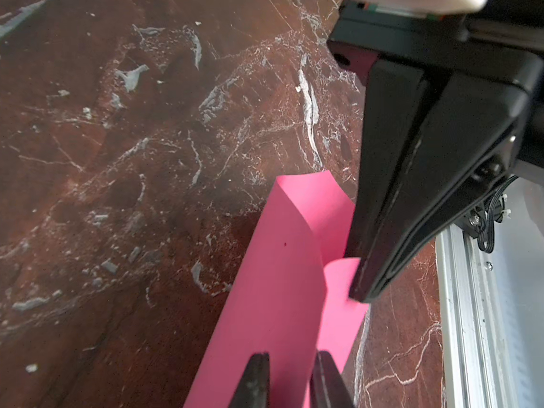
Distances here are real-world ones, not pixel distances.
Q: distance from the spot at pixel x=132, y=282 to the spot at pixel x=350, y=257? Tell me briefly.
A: Around 109 mm, point to point.
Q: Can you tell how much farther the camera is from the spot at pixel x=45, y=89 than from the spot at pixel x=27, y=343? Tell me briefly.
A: Just about 38 mm.
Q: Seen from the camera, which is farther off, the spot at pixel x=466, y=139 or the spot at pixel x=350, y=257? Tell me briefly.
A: The spot at pixel x=350, y=257, by depth.
